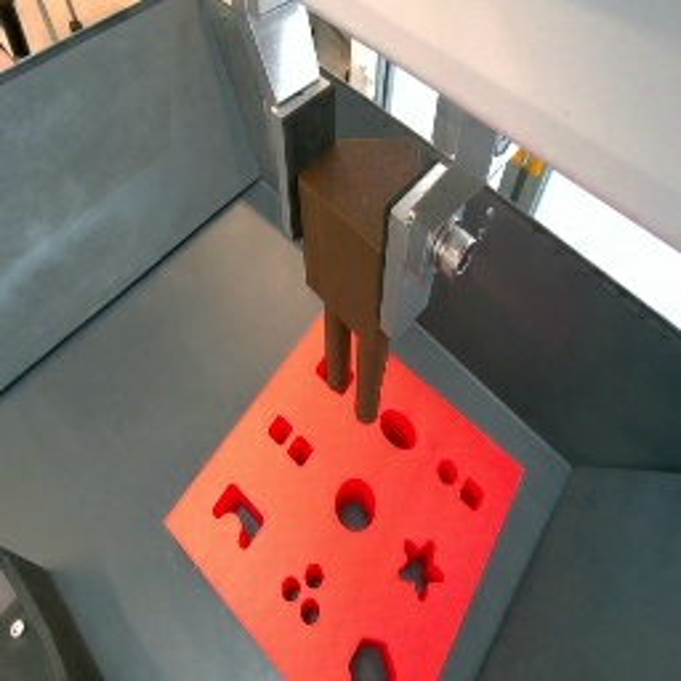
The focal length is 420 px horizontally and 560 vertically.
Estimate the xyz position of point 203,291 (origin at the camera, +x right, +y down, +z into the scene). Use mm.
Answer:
(-162, -46, 520)

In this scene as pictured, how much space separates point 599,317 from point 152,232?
1.629 feet

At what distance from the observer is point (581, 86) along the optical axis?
0.061 m

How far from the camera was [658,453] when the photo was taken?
0.358 metres

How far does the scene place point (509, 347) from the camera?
0.417m

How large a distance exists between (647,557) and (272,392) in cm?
33.4

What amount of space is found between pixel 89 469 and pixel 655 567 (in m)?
0.513

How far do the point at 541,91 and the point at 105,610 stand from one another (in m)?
0.440

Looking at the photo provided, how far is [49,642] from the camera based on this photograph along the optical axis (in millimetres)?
309

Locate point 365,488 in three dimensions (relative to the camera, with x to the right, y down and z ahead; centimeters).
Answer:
(3.0, 10.1, 37.8)

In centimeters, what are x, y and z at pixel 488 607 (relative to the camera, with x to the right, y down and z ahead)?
(14.2, 18.3, 37.6)

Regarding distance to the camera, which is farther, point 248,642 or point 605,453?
point 605,453

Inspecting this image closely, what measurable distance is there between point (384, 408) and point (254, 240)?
265 millimetres

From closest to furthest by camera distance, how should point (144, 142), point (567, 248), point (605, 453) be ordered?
point (567, 248)
point (605, 453)
point (144, 142)

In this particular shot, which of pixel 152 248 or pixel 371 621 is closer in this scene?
pixel 371 621

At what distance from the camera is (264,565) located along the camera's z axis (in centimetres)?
34.2

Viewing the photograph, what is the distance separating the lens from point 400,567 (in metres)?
0.364

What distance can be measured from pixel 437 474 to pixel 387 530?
6.2 centimetres

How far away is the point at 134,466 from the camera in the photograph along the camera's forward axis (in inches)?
16.71

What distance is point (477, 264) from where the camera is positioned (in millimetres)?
391

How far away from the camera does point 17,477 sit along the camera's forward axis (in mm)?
417

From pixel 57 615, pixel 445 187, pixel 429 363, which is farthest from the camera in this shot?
pixel 429 363

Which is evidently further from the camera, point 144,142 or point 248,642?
point 144,142
